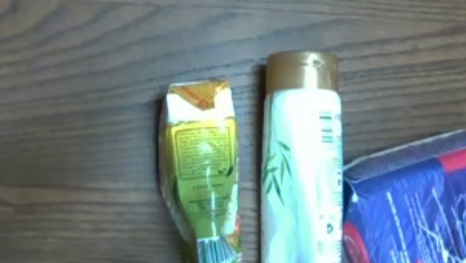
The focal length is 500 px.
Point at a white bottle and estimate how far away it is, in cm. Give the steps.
Location: (301, 136)
Edges: (261, 217), (340, 217)
Span in the image = 340 − 261 = 79 px
Real span ≈ 5.2 cm
Distance = focal length × real span ÷ span in the image = 500 × 5.2 ÷ 79 = 32.9 cm
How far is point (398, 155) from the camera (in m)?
0.347
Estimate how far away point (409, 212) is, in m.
0.308
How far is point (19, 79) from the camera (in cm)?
32.9
